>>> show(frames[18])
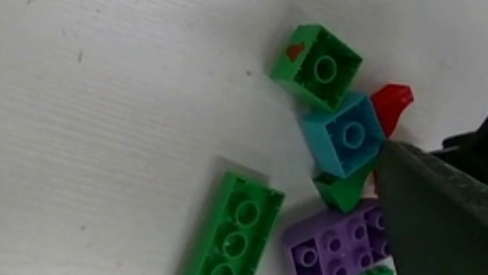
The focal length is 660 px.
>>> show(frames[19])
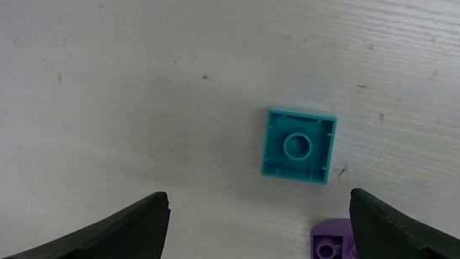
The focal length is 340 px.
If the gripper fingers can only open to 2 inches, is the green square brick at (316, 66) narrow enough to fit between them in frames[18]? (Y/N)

Y

